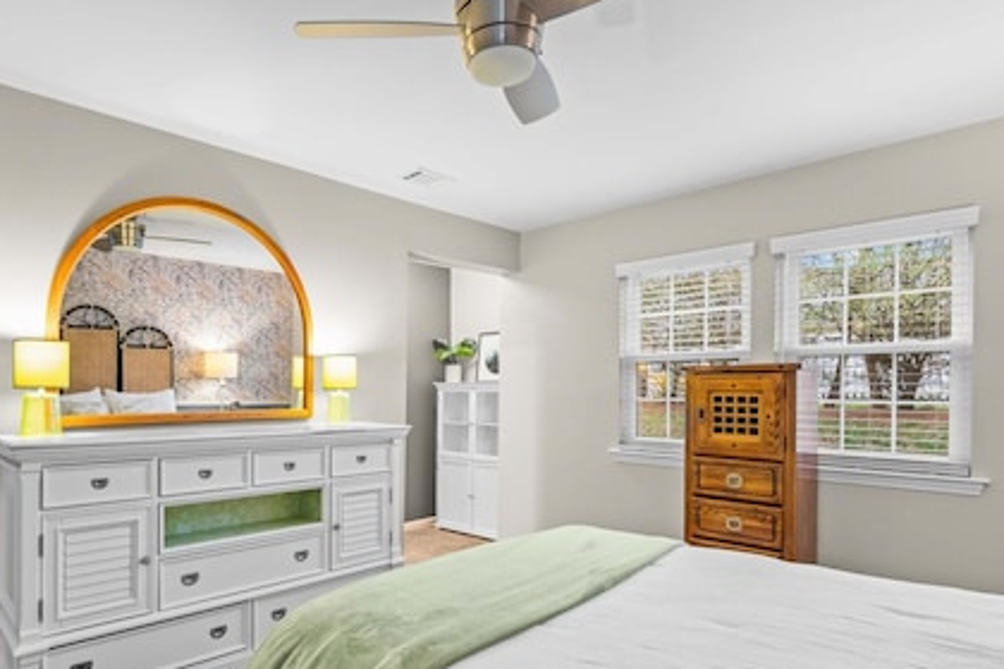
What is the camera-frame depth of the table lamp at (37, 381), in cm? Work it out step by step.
Opposite edges: (40, 337), (40, 437)
Real size across the view ≈ 40.1 cm
Size in the image = 437 - 337 = 100 px
Focal length ≈ 650 px
Distance = focal length * real size / size in the image = 650 * 40.1 / 100 = 260.6 cm
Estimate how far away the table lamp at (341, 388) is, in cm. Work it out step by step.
Opposite edges: (339, 354), (339, 423)
Real size across the view ≈ 38.4 cm
Size in the image = 423 - 354 = 69 px
Distance = focal length * real size / size in the image = 650 * 38.4 / 69 = 361.7 cm
